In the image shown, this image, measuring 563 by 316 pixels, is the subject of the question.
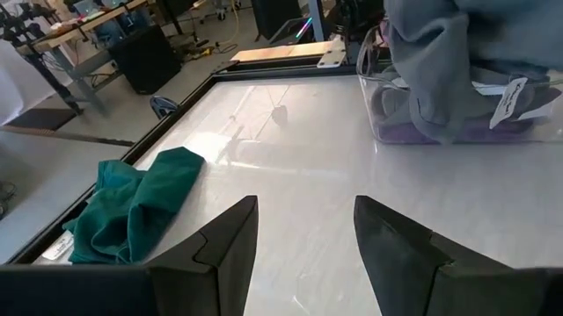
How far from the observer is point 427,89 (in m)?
0.278

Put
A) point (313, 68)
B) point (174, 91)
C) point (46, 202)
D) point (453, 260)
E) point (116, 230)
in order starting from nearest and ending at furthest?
point (453, 260)
point (116, 230)
point (313, 68)
point (46, 202)
point (174, 91)

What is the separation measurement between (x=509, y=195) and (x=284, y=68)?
48.7 cm

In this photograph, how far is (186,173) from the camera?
17.37 inches

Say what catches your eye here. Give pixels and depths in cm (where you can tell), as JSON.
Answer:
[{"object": "clear container", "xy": [457, 111]}, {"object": "dark green towel", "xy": [132, 206], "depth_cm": 35.0}]

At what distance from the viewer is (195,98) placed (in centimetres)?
68.1

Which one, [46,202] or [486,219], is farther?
[46,202]

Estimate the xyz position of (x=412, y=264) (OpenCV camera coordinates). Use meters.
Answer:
(0.031, 0.025, 0.068)

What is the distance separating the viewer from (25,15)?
2.932 m

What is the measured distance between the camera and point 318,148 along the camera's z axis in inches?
16.97

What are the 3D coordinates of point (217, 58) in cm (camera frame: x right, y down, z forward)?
(-82.8, -128.4, 357.1)

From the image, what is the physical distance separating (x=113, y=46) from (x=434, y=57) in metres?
3.528

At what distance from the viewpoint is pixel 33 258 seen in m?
0.422

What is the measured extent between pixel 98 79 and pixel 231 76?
12.067 ft

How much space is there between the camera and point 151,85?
334.1 cm

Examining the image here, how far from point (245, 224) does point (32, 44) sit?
12.688ft

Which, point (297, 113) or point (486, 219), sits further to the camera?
point (297, 113)

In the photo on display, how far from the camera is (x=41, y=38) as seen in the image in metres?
2.833
